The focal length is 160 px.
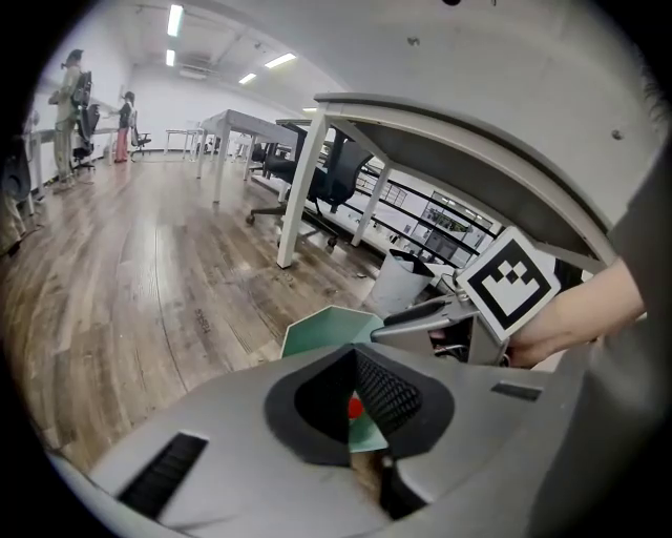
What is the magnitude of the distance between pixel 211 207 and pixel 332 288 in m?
1.11

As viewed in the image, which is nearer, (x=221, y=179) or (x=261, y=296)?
(x=261, y=296)

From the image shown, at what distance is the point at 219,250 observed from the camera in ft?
2.12

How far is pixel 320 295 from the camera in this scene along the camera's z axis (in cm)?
68.5

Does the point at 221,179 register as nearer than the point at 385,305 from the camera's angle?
No

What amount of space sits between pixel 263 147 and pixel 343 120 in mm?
2898

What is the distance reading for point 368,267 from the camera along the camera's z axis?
1.06 meters

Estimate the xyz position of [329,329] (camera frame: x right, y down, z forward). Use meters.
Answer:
(-0.034, 0.124, 0.300)

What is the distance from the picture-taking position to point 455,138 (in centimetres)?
26.1

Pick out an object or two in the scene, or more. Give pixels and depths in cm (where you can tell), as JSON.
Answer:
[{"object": "red cap", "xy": [355, 407]}, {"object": "bin wall", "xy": [326, 328], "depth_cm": 29.4}]

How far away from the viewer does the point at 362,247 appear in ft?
4.30

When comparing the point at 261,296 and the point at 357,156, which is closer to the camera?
the point at 261,296

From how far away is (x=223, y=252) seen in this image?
64.4 cm

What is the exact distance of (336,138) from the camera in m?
0.66

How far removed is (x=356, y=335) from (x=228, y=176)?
2.73 m

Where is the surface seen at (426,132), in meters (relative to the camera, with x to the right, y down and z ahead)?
(0.195, -0.326, 0.290)

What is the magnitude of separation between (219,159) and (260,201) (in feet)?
1.82

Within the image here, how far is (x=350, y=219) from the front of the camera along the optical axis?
1.56 metres
